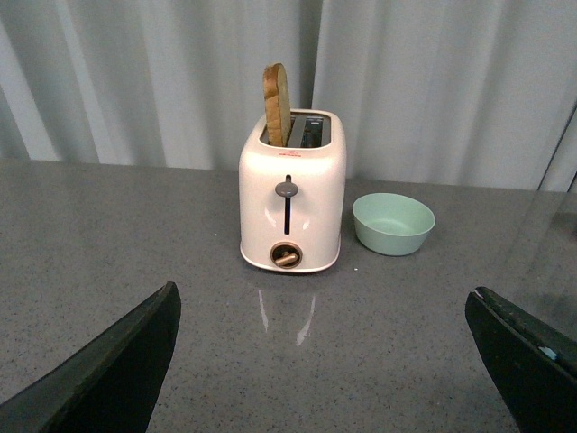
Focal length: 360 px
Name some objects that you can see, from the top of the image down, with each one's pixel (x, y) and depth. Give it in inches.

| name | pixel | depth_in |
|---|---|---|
| bread slice | [275, 85] | 16.7 |
| white toaster | [291, 197] | 15.6 |
| green bowl | [389, 224] | 23.1 |

